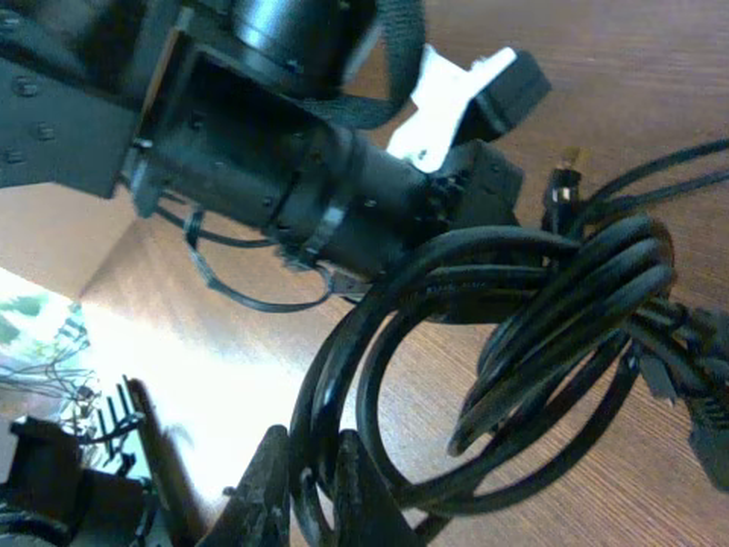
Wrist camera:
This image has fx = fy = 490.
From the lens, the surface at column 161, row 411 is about 52.5 cm away.
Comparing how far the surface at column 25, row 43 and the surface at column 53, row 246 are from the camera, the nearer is the surface at column 25, row 43.
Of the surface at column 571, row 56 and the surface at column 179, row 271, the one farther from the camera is the surface at column 179, row 271.
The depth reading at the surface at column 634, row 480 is 25.6 cm.
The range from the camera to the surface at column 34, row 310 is 231.9 cm.
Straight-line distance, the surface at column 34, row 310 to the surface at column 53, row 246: 190.1 cm.
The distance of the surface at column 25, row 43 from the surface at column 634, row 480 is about 31.0 cm.
